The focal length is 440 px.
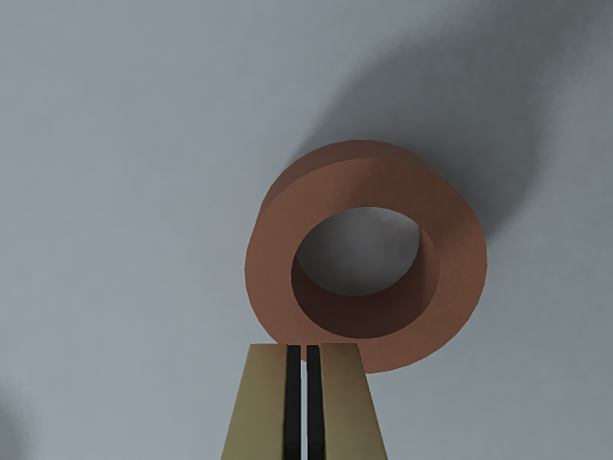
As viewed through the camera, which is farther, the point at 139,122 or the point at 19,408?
the point at 19,408

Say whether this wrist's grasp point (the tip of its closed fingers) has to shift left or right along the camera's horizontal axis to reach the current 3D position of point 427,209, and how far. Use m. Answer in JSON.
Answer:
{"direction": "right", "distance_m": 0.025}

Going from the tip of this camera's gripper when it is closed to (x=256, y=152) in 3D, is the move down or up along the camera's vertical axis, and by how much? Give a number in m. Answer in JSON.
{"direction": "up", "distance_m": 0.045}

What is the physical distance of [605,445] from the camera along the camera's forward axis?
0.452 feet

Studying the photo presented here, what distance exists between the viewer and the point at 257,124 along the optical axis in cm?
10.2

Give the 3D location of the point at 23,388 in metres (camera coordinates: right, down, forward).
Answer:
(-0.085, 0.047, 0.131)

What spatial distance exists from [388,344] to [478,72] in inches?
2.52

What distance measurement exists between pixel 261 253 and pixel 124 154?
0.04 metres

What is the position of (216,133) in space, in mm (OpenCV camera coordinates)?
(-21, -22, 102)

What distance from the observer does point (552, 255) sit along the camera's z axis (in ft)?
0.37

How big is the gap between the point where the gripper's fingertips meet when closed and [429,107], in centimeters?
6.4

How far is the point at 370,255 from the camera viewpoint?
0.11 meters

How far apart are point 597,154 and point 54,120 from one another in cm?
12.7

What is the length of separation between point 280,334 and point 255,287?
0.044 ft

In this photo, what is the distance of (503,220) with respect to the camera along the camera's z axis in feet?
0.36

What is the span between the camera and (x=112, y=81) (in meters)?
0.10

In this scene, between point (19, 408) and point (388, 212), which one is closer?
point (388, 212)

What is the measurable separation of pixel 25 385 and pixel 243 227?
85 mm

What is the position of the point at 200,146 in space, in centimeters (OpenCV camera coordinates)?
(-2.5, -2.0, 10.4)

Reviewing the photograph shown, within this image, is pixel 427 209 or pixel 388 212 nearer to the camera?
pixel 427 209

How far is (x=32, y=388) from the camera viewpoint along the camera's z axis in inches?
5.17

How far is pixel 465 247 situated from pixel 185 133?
68 millimetres

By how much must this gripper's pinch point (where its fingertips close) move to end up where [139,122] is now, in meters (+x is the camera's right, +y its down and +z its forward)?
(-0.038, -0.052, 0.020)

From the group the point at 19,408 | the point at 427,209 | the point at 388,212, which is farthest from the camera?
the point at 19,408

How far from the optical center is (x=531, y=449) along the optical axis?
0.455 ft

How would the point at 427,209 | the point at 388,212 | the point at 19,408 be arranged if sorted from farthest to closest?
the point at 19,408
the point at 388,212
the point at 427,209

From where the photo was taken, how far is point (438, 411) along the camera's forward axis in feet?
0.44
